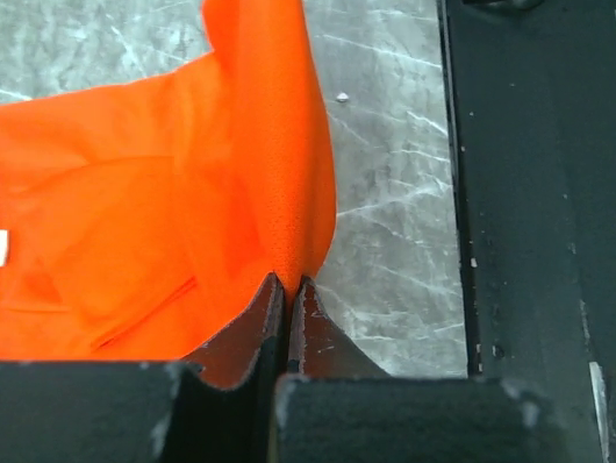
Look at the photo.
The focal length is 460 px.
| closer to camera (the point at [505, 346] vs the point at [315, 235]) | The point at [315, 235]. |
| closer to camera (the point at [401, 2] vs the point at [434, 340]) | The point at [434, 340]. |
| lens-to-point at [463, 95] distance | 0.318 m. |
